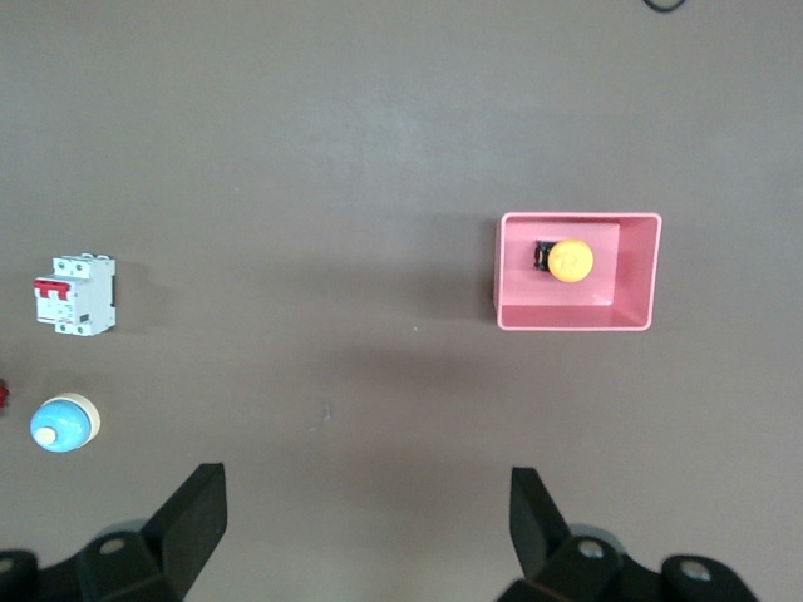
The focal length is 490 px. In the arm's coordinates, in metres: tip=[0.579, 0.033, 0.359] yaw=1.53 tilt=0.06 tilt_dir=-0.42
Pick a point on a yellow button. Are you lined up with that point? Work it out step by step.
Yellow button: at (570, 256)
Spot straight below the gripper: (399, 299)
Error right in the image ~ 0.154 m
Error up in the image ~ 0.052 m
Image right, in the arm's axes = (cos(yaw), sin(yaw)) = (cos(1.53), sin(1.53)) = (0.041, 0.999)
Image up, in the arm's axes = (-sin(yaw), cos(yaw)) = (-0.999, 0.041)
Move = error right * image right + error up * image up = 0.154 * (0.041, 0.999) + 0.052 * (-0.999, 0.041) = (-0.046, 0.156) m
Goal = tip + move = (0.579, 0.033) + (-0.046, 0.156) = (0.533, 0.189) m
Length of the move = sqrt((-0.046)**2 + 0.156**2) = 0.163 m
Lined up (within 0.02 m)? 0.163 >= 0.02, so no
